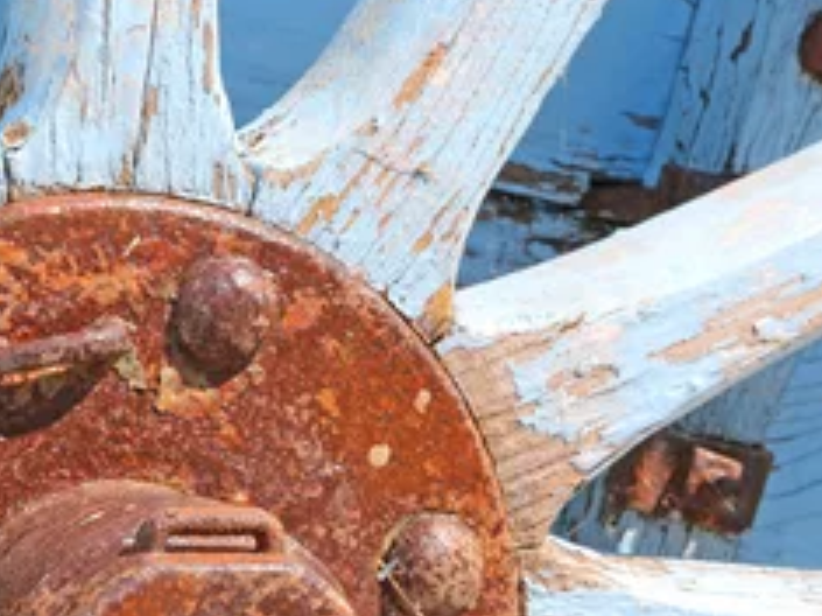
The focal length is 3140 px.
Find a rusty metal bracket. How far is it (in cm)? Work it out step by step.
Pixel: (690, 481)
Endpoints: (610, 481), (767, 481)
Apparent size = 767 - 610 = 157 px
True size ≈ 4.4 cm
Distance from the camera = focal length · true size / apparent size = 3140 · 4.4 / 157 = 88.0 cm
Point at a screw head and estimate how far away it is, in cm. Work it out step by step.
Pixel: (222, 316)
Endpoints: (197, 383), (243, 260)
Apparent size = √((243 - 197)² + (383 - 260)²) = 131 px
True size ≈ 2.8 cm
Distance from the camera = focal length · true size / apparent size = 3140 · 2.8 / 131 = 67.1 cm
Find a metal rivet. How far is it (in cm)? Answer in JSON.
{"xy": [431, 575], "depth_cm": 70.5}
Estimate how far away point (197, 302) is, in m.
0.68
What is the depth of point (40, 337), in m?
0.67
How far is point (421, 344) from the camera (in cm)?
70.2
